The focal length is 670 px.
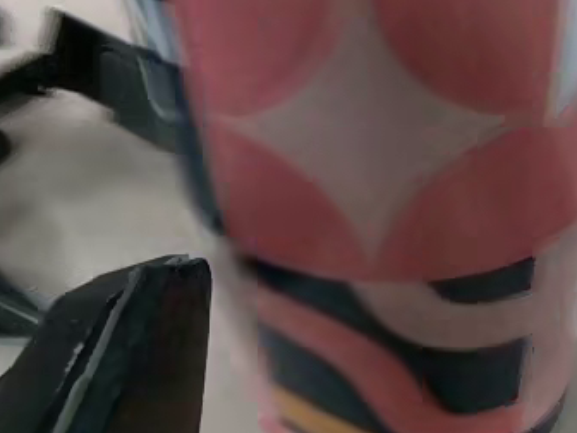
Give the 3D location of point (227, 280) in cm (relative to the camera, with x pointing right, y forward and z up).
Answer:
(-0.9, 10.4, -1.0)

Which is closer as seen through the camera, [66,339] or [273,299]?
[66,339]

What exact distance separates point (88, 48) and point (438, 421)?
16.3 centimetres

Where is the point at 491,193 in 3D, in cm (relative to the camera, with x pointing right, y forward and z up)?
(2.4, 7.8, 0.3)

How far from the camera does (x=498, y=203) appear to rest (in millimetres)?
79

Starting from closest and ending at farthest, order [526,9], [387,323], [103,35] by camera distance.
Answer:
[526,9] < [387,323] < [103,35]

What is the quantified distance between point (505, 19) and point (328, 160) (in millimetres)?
24

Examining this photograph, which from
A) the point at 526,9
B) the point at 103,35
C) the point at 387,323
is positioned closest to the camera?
the point at 526,9

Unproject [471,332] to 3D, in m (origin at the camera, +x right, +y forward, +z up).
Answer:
(0.025, 0.092, -0.016)

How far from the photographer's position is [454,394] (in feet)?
0.327

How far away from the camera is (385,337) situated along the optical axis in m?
0.092

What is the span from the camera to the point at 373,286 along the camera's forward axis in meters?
0.086

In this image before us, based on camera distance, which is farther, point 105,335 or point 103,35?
point 103,35

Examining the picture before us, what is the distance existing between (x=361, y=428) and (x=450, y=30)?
6.7 cm

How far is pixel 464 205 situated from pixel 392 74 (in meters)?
0.019

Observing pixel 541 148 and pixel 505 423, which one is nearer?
pixel 541 148

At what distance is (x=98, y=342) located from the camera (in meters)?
0.069

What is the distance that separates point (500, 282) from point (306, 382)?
0.115ft

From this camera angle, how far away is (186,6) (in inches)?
2.86

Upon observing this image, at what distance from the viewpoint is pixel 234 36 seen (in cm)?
7.1

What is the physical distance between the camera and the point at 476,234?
81 millimetres

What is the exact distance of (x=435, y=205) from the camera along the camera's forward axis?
3.05 inches

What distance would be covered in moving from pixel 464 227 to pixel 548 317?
30 millimetres
